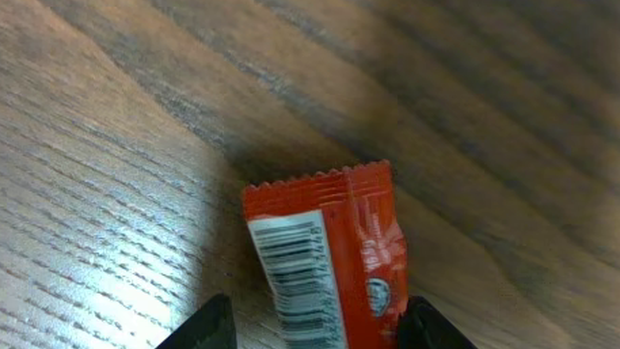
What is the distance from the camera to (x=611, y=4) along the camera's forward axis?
10.1 cm

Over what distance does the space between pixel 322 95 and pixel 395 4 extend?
2.6 cm

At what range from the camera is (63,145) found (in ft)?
0.318

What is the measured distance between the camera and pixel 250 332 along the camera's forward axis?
103mm

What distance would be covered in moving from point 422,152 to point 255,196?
4.0 cm

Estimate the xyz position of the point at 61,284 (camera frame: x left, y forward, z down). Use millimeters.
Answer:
(56, 100, 25)

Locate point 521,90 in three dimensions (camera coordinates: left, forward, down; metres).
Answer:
(-0.049, 0.101, -0.020)

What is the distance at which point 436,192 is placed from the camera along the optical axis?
0.102 meters

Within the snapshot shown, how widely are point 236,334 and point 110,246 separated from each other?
0.035 meters

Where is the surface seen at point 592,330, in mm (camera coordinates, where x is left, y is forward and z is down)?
(-70, 108, 39)

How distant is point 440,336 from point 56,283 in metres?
0.083

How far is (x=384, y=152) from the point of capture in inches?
3.97

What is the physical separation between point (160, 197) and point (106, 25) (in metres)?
0.039

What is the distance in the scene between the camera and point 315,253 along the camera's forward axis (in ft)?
0.290

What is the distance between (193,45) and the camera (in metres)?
0.096

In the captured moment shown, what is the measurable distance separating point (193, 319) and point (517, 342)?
0.078 metres

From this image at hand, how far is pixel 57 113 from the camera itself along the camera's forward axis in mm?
96

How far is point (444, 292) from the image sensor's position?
10.5 centimetres
